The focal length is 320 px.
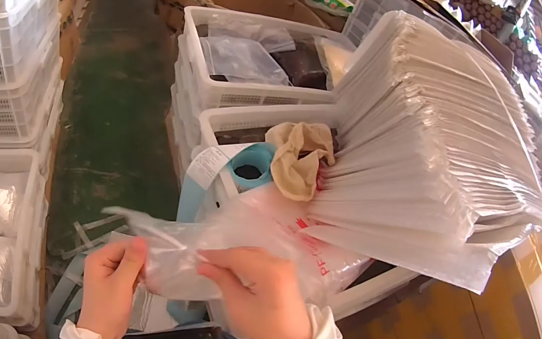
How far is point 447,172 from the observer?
0.930 feet

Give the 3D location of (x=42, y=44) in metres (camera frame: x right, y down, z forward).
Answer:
(-0.565, -0.337, 0.600)

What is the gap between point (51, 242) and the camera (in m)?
0.79

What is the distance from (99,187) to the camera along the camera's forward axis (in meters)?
0.96

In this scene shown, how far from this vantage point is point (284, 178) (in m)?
0.50

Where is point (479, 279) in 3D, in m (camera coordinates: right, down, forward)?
(0.175, 0.084, 0.205)

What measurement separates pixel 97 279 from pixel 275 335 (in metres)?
0.16

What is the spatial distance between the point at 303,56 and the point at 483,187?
0.66 m

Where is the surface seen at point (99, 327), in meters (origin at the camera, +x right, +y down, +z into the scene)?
(-0.150, 0.142, 0.225)

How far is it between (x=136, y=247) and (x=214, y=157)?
26.8 cm

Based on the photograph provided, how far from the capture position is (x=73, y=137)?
1.07 meters

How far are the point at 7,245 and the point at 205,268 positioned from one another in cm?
56.0

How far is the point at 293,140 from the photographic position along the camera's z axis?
0.57 m

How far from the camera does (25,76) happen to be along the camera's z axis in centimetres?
51.1

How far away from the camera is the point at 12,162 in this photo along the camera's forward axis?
22.00 inches

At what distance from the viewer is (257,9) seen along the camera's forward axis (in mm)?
1386

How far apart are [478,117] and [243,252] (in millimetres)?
406
